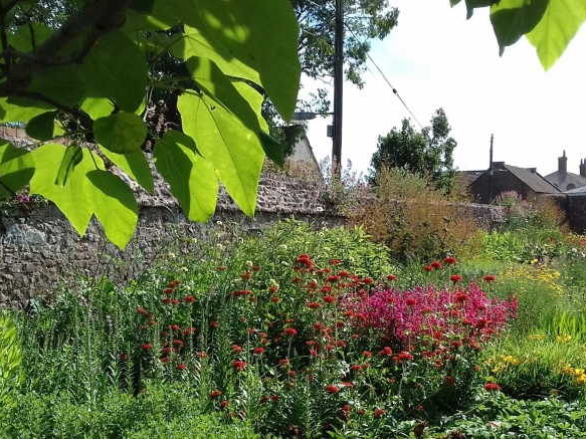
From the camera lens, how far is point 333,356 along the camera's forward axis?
386 centimetres

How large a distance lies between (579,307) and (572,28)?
25.7 feet

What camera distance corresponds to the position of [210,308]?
199 inches

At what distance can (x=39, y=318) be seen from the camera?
4798mm

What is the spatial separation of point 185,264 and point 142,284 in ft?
2.37

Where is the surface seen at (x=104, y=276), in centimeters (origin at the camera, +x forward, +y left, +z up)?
(555, 185, -56)

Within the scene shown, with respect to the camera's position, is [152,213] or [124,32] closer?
[124,32]

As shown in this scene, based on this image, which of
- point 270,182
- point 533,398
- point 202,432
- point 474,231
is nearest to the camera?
point 202,432

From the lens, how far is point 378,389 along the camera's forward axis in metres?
4.20

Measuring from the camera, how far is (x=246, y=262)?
5280 mm

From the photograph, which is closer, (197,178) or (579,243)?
(197,178)

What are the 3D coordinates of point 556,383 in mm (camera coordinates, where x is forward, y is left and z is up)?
(4585, -2057, -1281)

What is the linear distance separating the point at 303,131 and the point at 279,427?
43.5 ft

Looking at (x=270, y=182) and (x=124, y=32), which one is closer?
(x=124, y=32)

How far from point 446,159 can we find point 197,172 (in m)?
29.8

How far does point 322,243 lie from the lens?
707 centimetres

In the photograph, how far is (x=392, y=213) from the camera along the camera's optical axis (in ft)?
34.2

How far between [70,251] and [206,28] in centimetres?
562

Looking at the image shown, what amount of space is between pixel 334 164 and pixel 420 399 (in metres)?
7.45

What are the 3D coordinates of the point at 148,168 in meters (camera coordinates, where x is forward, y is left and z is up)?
(0.42, 0.11, 0.04)

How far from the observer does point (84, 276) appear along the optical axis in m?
5.48

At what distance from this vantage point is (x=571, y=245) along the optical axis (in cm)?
1384

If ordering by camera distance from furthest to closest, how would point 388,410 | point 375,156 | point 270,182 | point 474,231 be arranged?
point 375,156, point 474,231, point 270,182, point 388,410
